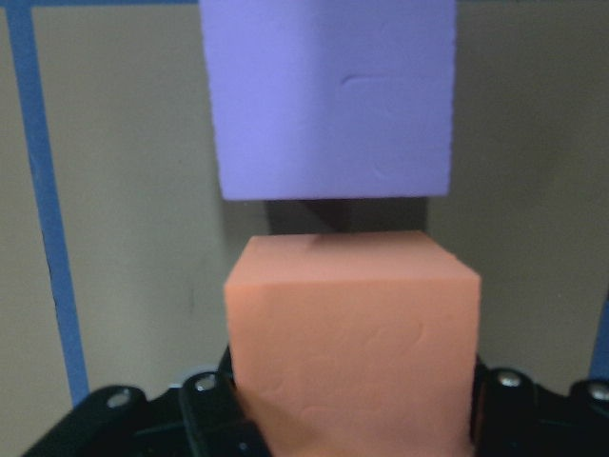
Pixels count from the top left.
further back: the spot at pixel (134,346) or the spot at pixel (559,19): The spot at pixel (134,346)
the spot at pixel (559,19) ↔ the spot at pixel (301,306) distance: 140 millimeters
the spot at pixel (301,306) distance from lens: 109 millimeters
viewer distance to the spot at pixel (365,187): 117 millimeters
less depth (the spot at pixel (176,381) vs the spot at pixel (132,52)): The spot at pixel (132,52)
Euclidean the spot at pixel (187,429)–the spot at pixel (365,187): 71 millimeters
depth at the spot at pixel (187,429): 96 millimeters
